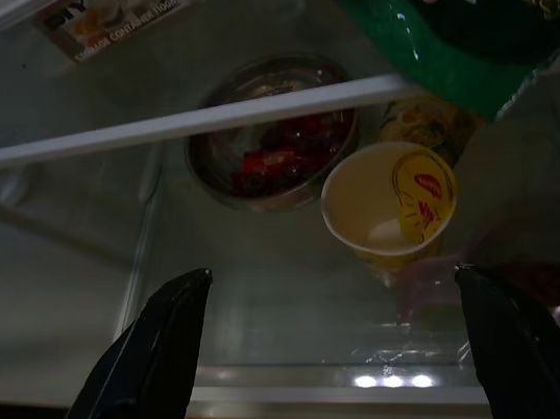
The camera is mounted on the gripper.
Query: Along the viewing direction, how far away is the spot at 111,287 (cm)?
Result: ~41.9 cm
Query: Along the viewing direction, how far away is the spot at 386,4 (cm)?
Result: ~15.6 cm
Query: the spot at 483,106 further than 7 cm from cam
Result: yes
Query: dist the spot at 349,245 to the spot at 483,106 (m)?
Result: ~0.138 m
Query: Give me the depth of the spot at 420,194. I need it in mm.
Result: ~277 mm
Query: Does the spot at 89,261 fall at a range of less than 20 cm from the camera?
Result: no
